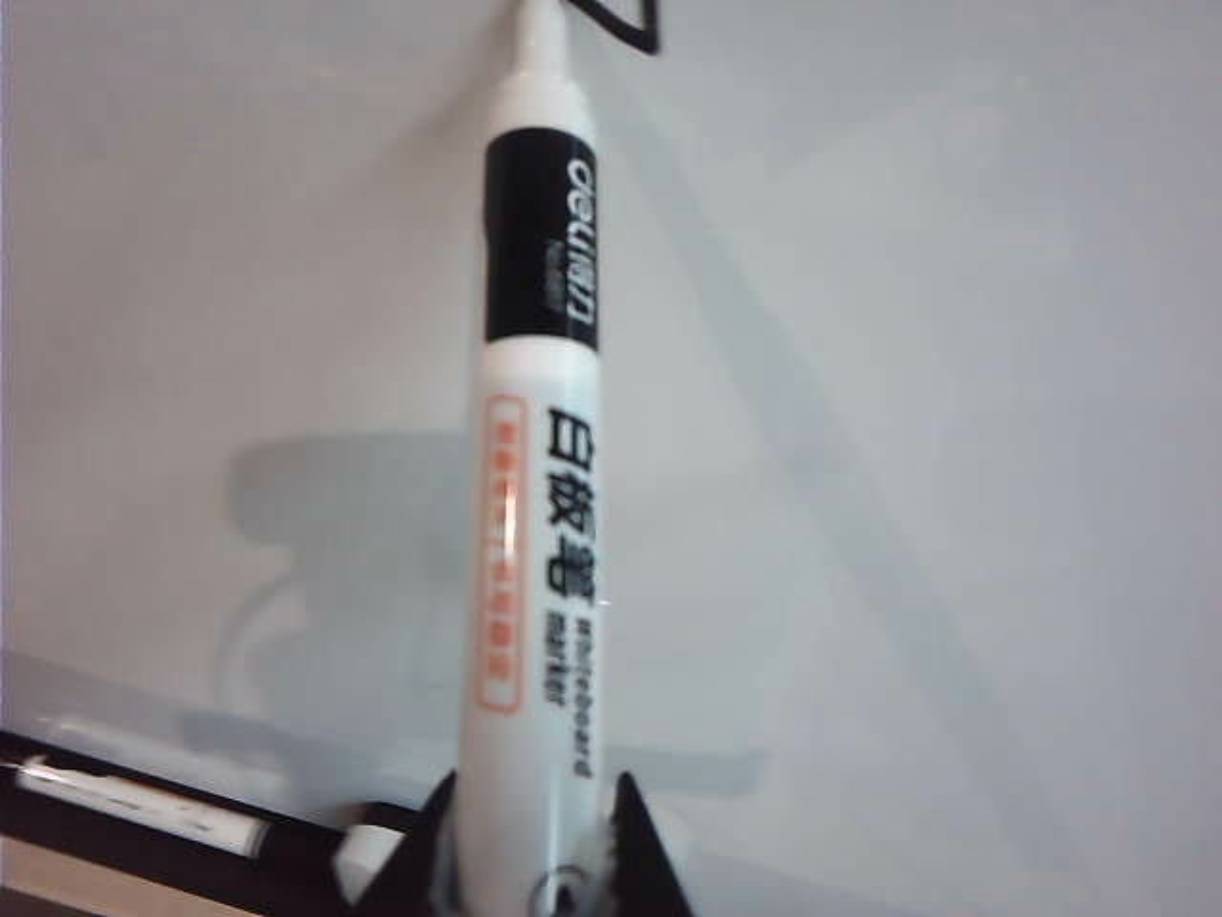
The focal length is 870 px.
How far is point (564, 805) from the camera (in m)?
0.09
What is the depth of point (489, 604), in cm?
9.1
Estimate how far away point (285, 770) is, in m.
0.33
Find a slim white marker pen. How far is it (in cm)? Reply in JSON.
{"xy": [527, 826], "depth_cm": 8.3}
